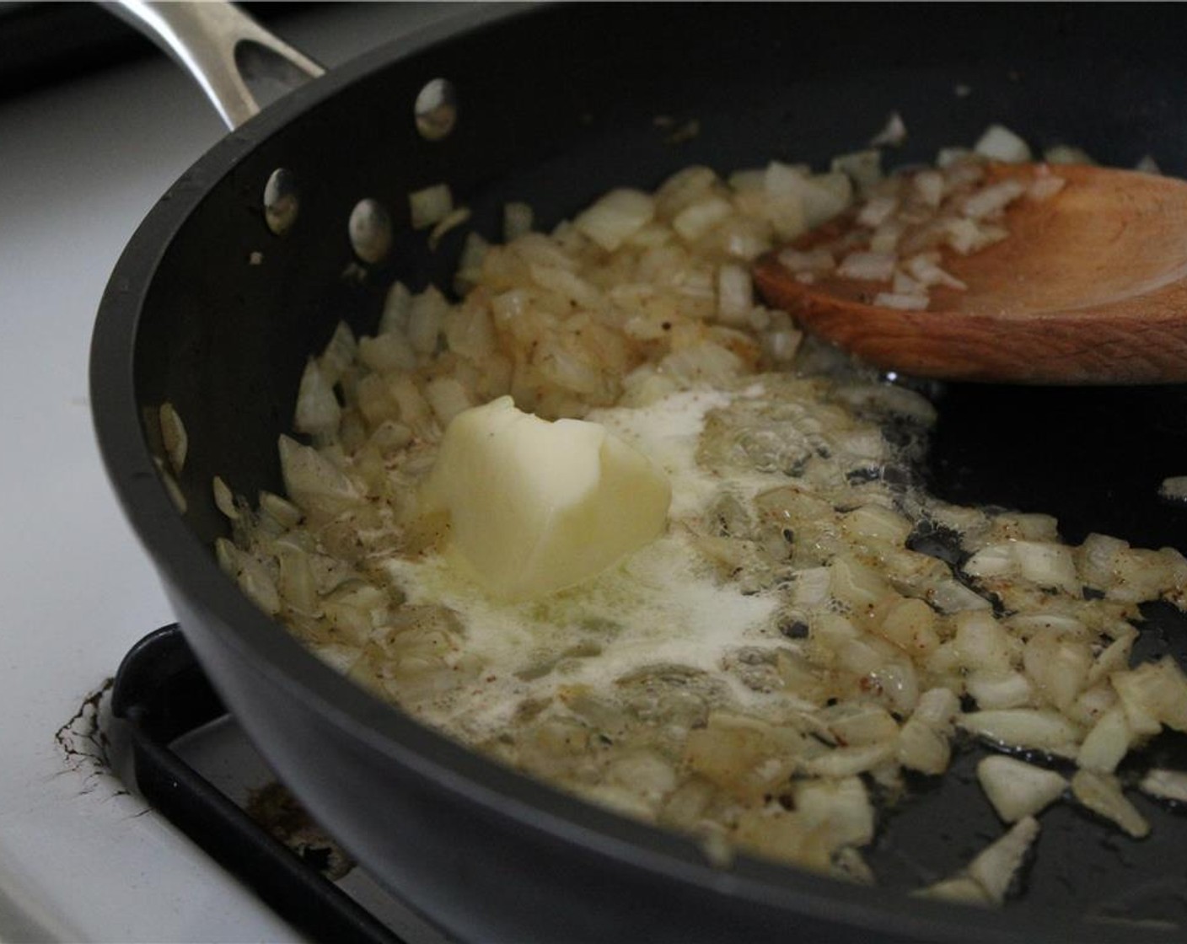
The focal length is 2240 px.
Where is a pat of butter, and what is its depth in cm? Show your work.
Pixel: (543, 499)
Endpoints: (426, 480), (666, 517)
Size in pixels = sqrt((666 - 426)^2 + (517 - 480)^2) = 243 px
True size ≈ 3.8 cm
Depth = focal length * true size / size in pixels = 2240 * 3.8 / 243 = 35.0 cm
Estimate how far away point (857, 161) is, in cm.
45.3
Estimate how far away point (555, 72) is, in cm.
42.5
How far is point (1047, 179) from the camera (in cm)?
43.3
